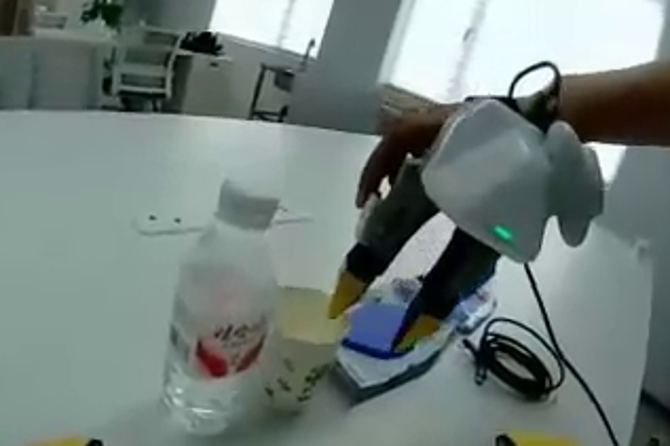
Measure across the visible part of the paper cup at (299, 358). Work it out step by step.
True span ~ 9.5 cm
Endpoints: (287, 410), (316, 291)
Span in pixels = sqrt((316 - 287)**2 + (410 - 291)**2) = 122 px
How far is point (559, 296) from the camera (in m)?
0.73
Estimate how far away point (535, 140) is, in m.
0.20
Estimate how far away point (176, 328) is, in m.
0.26
